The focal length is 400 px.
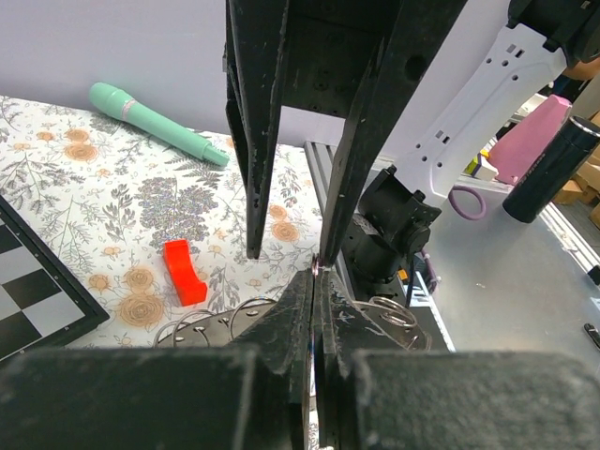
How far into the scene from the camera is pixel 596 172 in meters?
2.994

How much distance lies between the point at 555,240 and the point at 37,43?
3.111 ft

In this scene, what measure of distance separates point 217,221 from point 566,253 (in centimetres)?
66.0

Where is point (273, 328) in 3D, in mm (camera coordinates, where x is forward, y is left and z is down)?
(88, 6, 23)

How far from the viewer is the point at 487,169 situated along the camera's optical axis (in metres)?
0.855

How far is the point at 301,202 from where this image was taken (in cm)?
63.5

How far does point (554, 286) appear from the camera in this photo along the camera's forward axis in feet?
2.146

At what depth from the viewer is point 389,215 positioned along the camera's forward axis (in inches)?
17.91

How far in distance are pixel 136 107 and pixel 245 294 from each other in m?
0.360

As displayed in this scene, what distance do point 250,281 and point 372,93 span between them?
1.252ft

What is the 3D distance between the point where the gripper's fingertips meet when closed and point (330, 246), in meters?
0.013

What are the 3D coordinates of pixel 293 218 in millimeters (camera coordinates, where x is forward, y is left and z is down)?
(599, 8, -9)

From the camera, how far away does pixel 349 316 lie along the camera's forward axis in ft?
0.311

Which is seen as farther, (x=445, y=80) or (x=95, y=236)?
(x=445, y=80)

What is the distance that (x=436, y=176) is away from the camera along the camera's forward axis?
431 mm

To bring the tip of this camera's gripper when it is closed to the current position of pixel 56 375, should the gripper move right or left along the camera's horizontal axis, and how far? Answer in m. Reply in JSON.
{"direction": "left", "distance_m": 0.026}

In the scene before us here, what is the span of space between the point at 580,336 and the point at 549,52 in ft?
1.440

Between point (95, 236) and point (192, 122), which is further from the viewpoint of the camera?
point (192, 122)

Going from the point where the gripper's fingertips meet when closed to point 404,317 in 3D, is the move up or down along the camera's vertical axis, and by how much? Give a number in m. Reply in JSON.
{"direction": "down", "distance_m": 0.097}

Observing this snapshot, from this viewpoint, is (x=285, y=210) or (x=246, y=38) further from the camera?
(x=285, y=210)

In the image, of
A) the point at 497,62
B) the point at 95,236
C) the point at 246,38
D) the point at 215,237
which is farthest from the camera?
the point at 215,237

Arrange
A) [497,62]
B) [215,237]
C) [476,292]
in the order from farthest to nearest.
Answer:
[476,292], [215,237], [497,62]

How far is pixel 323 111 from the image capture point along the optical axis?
0.190m

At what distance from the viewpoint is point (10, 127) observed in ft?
1.881

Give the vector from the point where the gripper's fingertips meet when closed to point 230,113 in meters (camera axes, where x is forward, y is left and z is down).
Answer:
(0.032, 0.038, -0.069)

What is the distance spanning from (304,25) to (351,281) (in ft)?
1.348

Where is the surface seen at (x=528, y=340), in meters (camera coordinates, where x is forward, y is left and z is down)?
(0.542, -0.321, 0.163)
